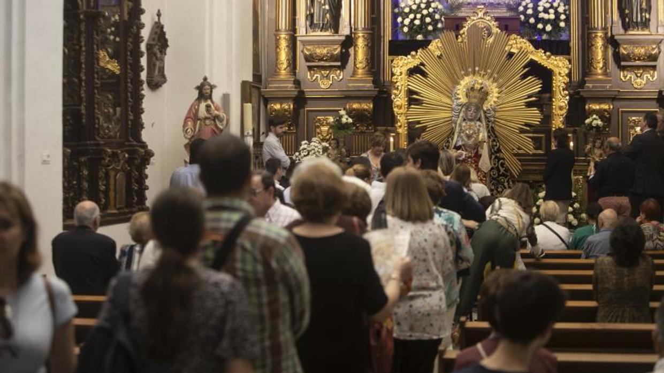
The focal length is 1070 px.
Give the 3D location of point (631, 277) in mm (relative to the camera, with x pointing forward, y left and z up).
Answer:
(6391, -1788, -542)

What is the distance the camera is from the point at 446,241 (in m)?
5.62

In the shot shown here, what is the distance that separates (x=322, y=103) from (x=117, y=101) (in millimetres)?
6375

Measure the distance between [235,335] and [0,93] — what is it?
7.25 meters

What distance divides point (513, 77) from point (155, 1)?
641cm

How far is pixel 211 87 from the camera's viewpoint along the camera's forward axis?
46.8 feet

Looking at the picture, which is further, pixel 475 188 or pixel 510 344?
pixel 475 188

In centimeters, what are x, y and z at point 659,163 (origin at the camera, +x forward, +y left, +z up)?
(1364, -419, 29)

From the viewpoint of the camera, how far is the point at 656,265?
9.30 m

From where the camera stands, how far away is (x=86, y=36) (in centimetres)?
1214

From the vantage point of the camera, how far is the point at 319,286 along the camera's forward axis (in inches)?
165

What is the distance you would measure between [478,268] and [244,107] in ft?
29.6

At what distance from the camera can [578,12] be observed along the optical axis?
757 inches

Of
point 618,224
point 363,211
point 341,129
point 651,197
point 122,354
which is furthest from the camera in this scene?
point 341,129

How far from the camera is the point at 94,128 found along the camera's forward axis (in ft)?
40.4

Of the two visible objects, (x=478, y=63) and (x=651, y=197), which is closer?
(x=651, y=197)

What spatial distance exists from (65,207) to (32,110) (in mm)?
1851

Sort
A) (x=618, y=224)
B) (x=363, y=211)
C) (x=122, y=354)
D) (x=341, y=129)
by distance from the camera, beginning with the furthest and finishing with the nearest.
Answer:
(x=341, y=129) > (x=618, y=224) > (x=363, y=211) > (x=122, y=354)

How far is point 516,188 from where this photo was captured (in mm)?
8281

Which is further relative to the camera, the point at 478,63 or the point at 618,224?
the point at 478,63

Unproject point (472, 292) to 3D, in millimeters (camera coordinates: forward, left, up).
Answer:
(7949, -1046, -790)

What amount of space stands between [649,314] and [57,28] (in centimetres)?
634

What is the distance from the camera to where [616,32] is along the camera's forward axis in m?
18.8
